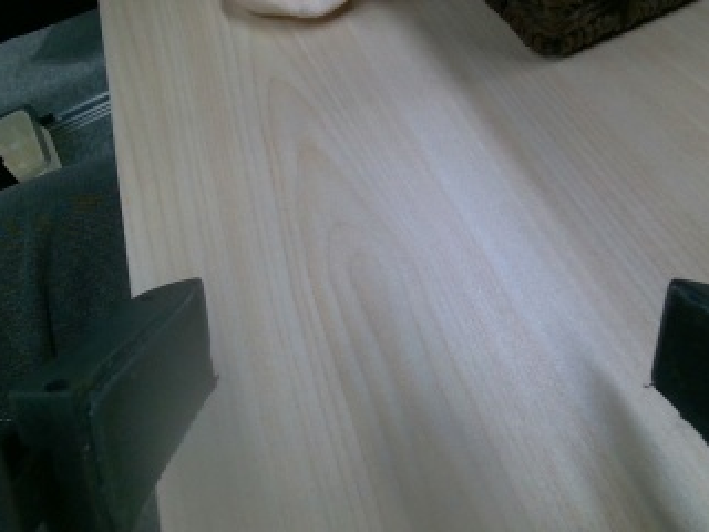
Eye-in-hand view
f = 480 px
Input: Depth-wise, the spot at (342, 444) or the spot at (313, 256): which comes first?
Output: spot at (342, 444)
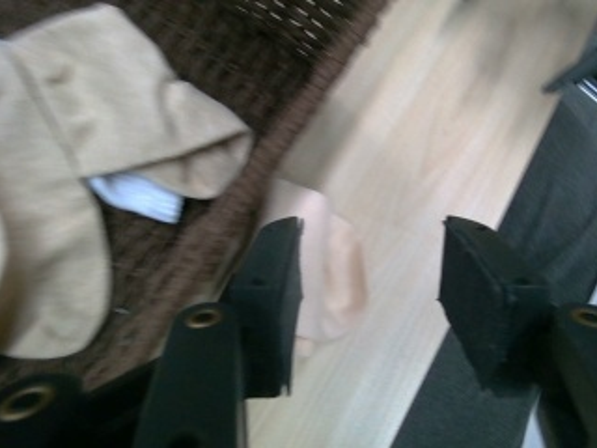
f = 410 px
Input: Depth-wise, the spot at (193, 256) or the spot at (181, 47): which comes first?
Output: spot at (193, 256)
